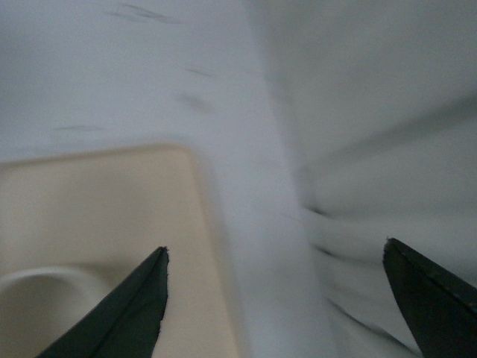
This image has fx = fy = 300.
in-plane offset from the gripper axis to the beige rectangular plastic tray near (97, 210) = left: 6.1 inches, down: 4.3 inches
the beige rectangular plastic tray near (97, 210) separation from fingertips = 10.2 inches
